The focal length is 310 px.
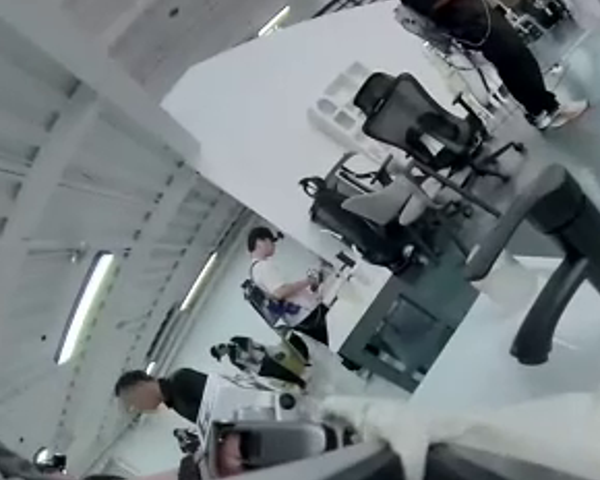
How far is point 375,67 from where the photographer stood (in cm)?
398.6

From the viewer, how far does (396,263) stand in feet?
8.821

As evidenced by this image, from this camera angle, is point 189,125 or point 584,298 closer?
point 584,298

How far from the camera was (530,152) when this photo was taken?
5.706 feet

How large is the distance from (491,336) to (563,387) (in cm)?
15.8

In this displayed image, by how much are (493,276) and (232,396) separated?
12.78 inches

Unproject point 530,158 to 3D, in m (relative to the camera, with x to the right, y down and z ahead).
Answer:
(1.456, -0.613, 1.686)

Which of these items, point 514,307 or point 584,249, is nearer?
point 584,249

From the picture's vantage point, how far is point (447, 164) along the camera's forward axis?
1.915 m

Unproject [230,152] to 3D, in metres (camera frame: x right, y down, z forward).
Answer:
(-0.809, -0.999, 3.789)

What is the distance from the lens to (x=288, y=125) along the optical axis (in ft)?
12.763

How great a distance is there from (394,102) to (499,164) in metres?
1.029

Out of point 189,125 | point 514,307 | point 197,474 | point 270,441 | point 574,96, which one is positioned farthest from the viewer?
point 189,125

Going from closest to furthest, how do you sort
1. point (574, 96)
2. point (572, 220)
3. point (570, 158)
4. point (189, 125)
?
point (572, 220)
point (570, 158)
point (574, 96)
point (189, 125)

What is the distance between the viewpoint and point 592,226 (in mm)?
138

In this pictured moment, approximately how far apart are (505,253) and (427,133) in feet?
6.134

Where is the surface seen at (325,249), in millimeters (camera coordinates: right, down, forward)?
(281, 102, 3578)

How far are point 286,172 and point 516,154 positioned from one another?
8.224 ft

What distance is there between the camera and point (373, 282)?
4.329ft

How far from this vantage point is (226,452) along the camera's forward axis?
0.817 ft

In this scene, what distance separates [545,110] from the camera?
5.370 feet

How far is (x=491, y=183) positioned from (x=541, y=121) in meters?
0.601

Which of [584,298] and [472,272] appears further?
[584,298]
